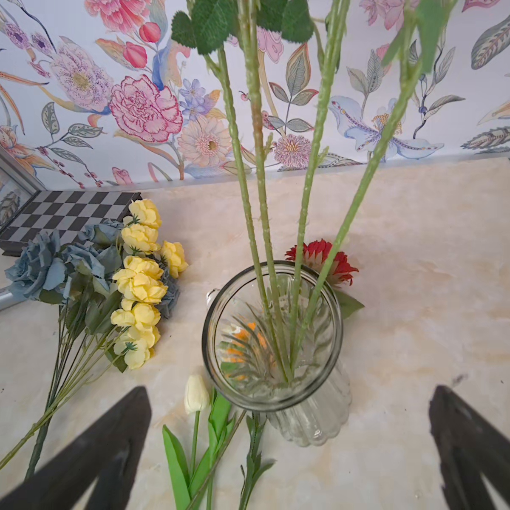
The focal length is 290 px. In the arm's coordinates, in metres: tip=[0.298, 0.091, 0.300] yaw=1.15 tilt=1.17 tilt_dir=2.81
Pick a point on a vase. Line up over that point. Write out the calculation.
Vase: pixel (303, 397)
Spot straight below the gripper: (341, 473)
Error right in the picture ≈ -0.008 m
Error up in the picture ≈ 0.021 m
Picture right, in the arm's axes = (cos(yaw), sin(yaw)) = (cos(1.15), sin(1.15)) = (0.408, 0.913)
Picture up, in the arm's axes = (-sin(yaw), cos(yaw)) = (-0.913, 0.408)
Move = error right × picture right + error up × picture up = -0.008 × (0.408, 0.913) + 0.021 × (-0.913, 0.408) = (-0.022, 0.001) m
New position = tip + move = (0.298, 0.091) + (-0.022, 0.001) = (0.276, 0.092) m
Length of the move = √((-0.022)² + 0.001²) = 0.022 m
Lined up before moving (within 0.02 m)? 0.022 ≥ 0.02, so no
